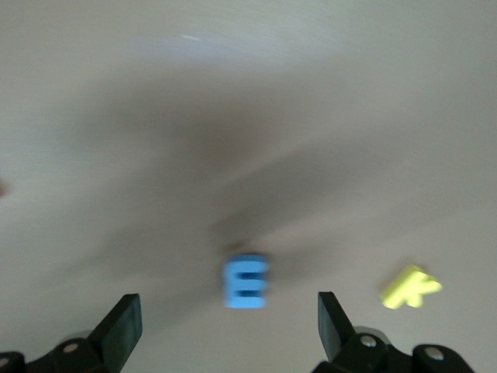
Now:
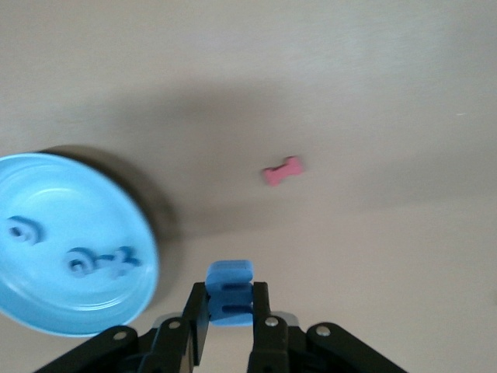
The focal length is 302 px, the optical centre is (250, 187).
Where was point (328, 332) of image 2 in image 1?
on the gripper
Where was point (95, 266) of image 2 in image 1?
out of view
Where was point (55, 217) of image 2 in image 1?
out of view
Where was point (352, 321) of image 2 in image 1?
out of view
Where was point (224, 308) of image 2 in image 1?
moved
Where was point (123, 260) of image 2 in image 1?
out of view
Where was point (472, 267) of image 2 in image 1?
[328, 265]
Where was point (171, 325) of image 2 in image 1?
on the gripper
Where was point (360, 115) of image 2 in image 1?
[39, 81]
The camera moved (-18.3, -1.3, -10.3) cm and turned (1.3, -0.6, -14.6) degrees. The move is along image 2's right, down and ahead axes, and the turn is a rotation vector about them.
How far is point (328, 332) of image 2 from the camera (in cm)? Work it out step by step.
In image 1: it moves with the camera, so can't triangulate
Depth by eye ≈ 10.6 cm
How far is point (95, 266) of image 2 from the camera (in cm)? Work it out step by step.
In image 1: out of view, so can't triangulate
Depth by eye ≈ 30.7 cm
